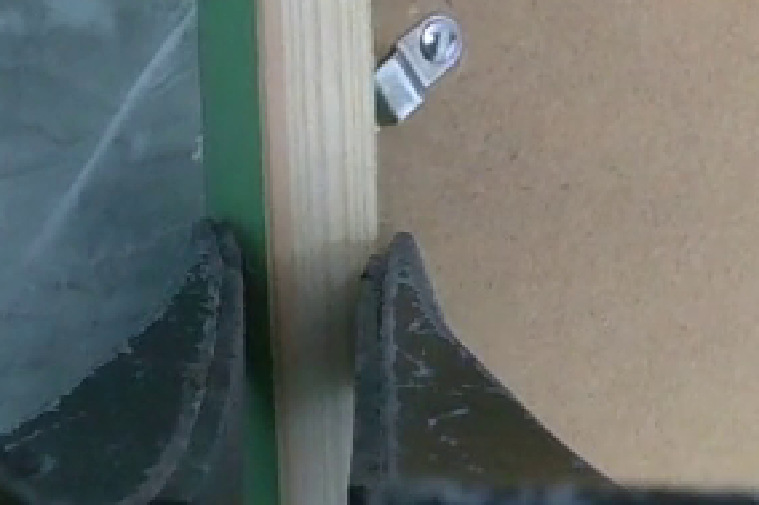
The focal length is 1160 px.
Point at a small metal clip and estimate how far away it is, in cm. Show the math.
Position in the image: (428, 54)
Edge pixels: (378, 108), (453, 22)
Size in the image = √((453 - 378)² + (108 - 22)²) = 114 px
Physical size ≈ 1.5 cm
Depth = focal length × physical size / size in the image = 1160 × 1.5 / 114 = 15.3 cm
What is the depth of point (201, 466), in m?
0.080
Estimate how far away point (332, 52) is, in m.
0.140
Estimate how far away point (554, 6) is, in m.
0.160
